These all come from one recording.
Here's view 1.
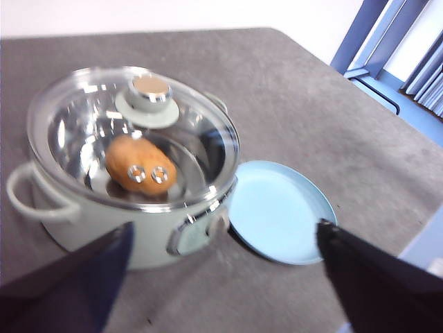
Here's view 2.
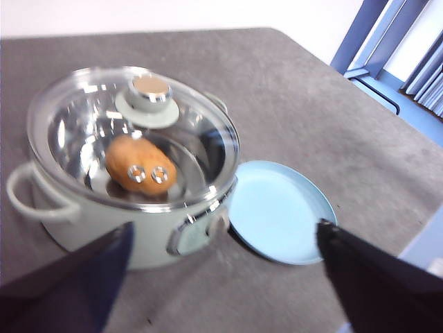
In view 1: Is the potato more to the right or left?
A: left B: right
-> A
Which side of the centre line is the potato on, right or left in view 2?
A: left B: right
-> A
